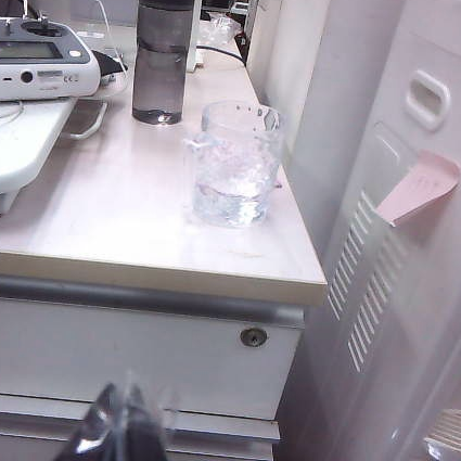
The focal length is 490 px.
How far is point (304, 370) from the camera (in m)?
0.78
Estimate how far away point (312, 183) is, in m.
0.69
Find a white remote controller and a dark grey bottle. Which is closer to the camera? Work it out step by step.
White remote controller: pixel (11, 54), depth ≈ 50.5 cm
Dark grey bottle: pixel (167, 43), depth ≈ 61.9 cm
Comparison: 50.5 < 61.9
Closer to the camera: white remote controller
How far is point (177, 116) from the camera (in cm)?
67.7
